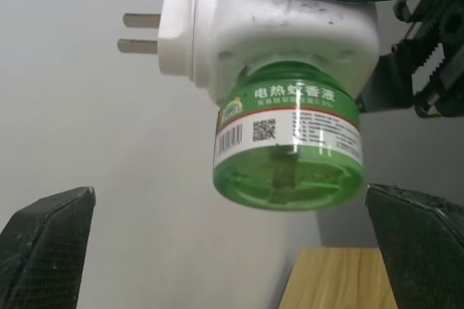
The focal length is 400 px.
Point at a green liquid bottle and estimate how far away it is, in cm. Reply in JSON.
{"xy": [286, 140], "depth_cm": 9.3}
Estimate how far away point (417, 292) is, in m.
0.078
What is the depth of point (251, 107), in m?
0.100
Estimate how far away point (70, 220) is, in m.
0.084
